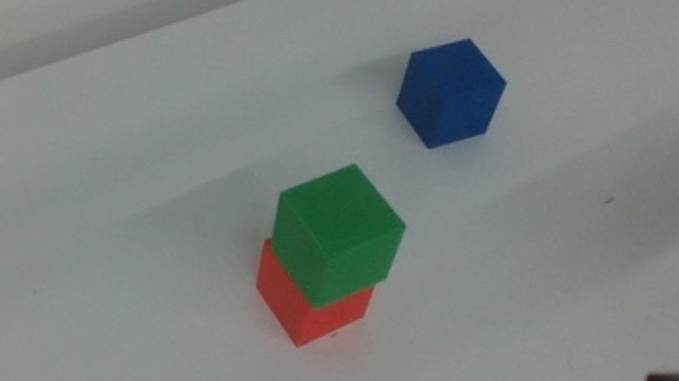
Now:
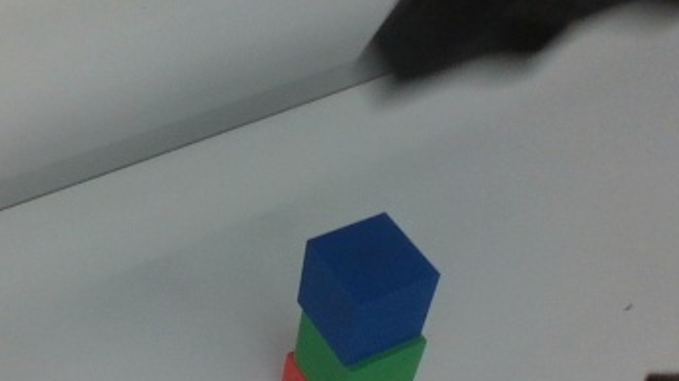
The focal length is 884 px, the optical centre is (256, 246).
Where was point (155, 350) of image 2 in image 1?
[131, 236]
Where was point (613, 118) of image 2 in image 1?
[605, 8]
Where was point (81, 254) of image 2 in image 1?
[54, 138]
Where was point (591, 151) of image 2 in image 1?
[581, 42]
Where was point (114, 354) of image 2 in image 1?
[89, 239]
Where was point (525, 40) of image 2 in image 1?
moved
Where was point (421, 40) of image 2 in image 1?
moved
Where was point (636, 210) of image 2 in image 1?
[623, 103]
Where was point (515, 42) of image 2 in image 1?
moved
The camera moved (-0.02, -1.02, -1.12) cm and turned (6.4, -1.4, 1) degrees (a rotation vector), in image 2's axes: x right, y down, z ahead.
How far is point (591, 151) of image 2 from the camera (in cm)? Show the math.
In image 1: (581, 42)
Lens distortion: small
Corrected for the turn = (581, 42) rotated by (-6.4, 1.4, -1) degrees = (596, 137)
Parallax in y = 137 − 151 = -14 px
Pixels from centre = 137 − 246 = -109 px
Depth = (focal length × move down − pixels from centre × move ahead) ÷ parallax = (884 × (-1.02) − (-109) × (-1.12)) ÷ (-14) = (-901.68 − 122.08) ÷ (-14) = -1023.76 ÷ (-14) = 73.1 cm
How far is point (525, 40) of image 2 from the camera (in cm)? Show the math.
In image 1: it moved, so can't triangulate
Estimated depth ≈ 26.0 cm
